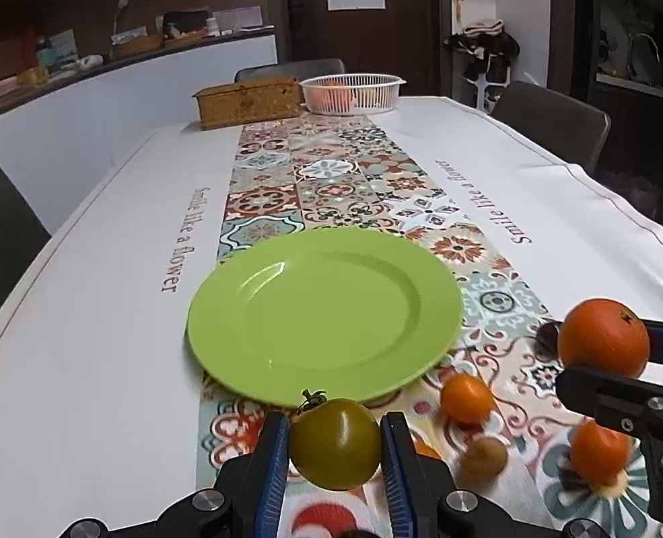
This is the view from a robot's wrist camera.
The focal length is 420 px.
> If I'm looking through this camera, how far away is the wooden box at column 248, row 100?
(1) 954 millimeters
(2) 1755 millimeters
(1) 954 millimeters
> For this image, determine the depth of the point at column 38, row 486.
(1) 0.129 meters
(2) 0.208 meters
(2) 0.208 meters
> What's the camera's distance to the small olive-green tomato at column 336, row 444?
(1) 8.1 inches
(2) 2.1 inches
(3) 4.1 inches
(3) 4.1 inches
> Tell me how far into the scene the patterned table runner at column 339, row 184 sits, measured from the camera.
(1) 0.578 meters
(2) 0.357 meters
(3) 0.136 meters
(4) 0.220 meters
(1) 0.578 meters
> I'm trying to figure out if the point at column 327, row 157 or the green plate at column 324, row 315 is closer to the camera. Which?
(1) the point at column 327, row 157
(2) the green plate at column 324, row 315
(2) the green plate at column 324, row 315
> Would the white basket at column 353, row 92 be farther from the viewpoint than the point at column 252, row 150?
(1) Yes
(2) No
(1) Yes
